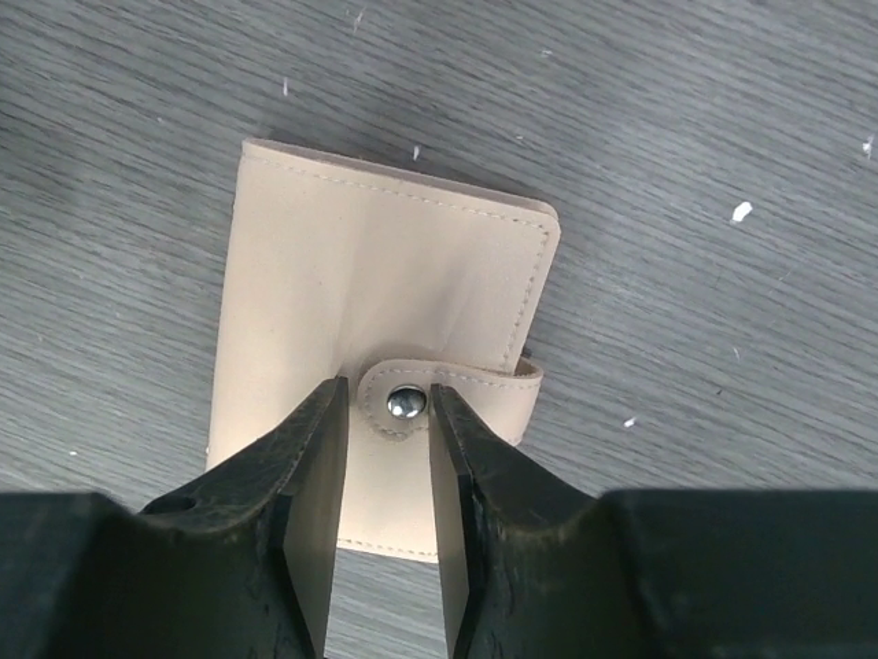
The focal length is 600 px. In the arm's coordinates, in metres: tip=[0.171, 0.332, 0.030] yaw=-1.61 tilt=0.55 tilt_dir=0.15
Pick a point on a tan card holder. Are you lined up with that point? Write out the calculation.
Tan card holder: pixel (388, 261)
Going straight down, the gripper lands at: (382, 398)
Offset right in the picture: about 0.002 m
Offset up in the picture: about 0.035 m
Picture right, in the arm's axes = (cos(yaw), sin(yaw)) = (cos(-1.61), sin(-1.61)) = (-0.039, -0.999)
Picture up, in the arm's axes = (-sin(yaw), cos(yaw)) = (0.999, -0.039)
Move = offset right * picture right + offset up * picture up = 0.002 * (-0.039, -0.999) + 0.035 * (0.999, -0.039) = (0.035, -0.003) m
Goal = tip + move = (0.171, 0.332) + (0.035, -0.003) = (0.206, 0.329) m
Distance to move = sqrt(0.035^2 + (-0.003)^2) = 0.035 m
Lined up (within 0.02 m)? 0.035 >= 0.02, so no
